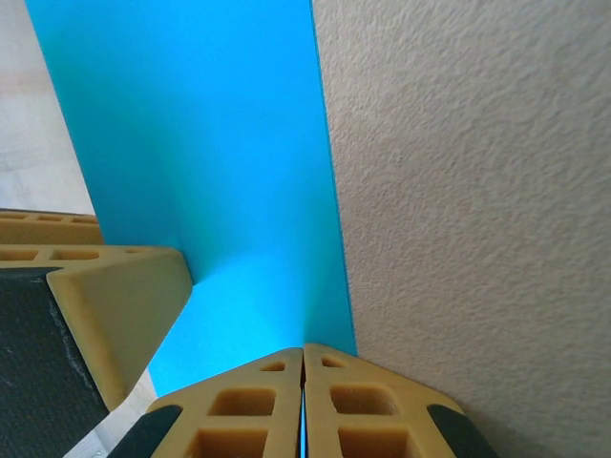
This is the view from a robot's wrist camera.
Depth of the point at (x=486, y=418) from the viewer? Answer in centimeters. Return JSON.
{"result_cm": 6.1}
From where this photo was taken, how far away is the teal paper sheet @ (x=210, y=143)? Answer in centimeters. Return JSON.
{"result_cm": 8.9}
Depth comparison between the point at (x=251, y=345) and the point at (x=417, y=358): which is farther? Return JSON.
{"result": "point at (x=251, y=345)"}
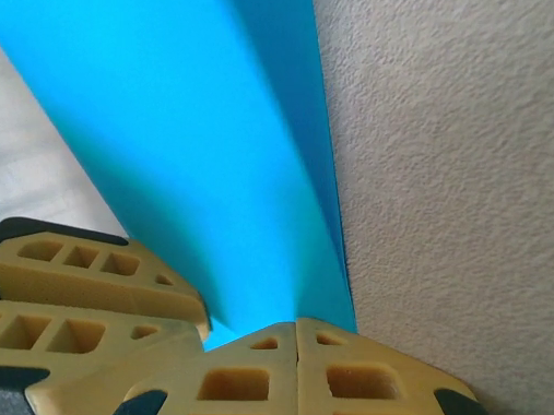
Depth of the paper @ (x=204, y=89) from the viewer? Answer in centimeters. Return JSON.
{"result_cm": 6.8}
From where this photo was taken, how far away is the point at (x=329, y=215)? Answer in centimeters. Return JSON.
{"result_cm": 6.6}
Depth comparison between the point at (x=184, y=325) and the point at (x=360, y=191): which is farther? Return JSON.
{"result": "point at (x=184, y=325)"}
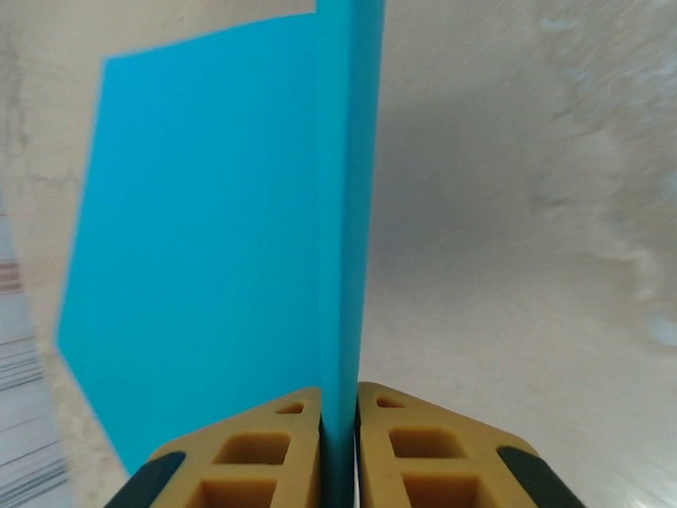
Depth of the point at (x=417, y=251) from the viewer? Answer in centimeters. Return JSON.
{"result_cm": 15.6}
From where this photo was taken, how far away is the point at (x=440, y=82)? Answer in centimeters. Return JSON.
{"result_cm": 14.3}
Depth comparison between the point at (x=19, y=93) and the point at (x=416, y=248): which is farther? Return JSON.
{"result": "point at (x=19, y=93)"}
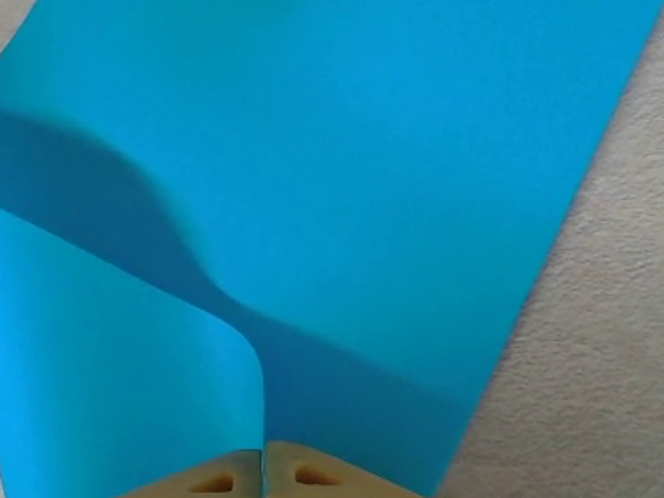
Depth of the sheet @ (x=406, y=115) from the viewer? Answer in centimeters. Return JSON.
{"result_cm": 9.8}
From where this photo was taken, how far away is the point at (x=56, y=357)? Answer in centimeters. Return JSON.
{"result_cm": 10.8}
